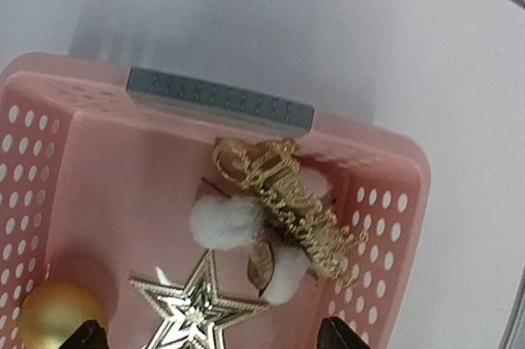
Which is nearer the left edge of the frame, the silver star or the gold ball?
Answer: The gold ball
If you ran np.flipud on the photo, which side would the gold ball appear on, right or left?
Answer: Left
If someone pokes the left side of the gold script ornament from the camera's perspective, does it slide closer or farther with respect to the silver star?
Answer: Farther
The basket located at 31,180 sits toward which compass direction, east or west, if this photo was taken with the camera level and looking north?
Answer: West
